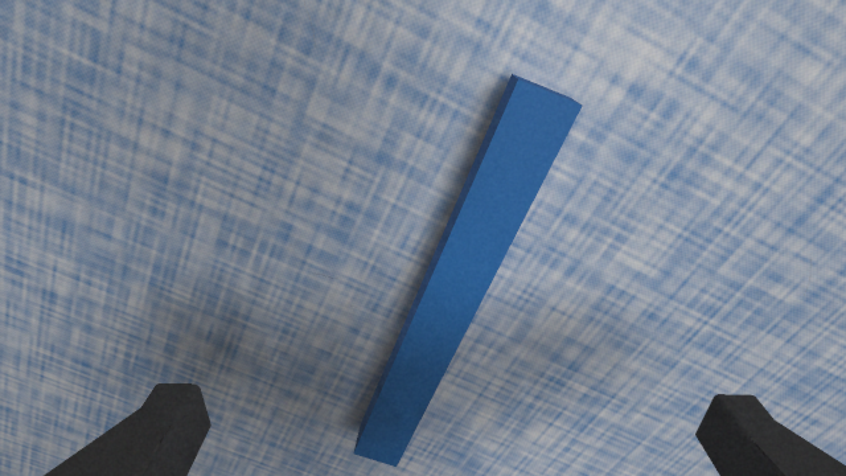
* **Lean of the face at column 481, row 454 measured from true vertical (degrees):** 90
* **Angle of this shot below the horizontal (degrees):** 64
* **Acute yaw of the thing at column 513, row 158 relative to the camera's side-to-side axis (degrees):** 70
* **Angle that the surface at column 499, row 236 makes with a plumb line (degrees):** 90
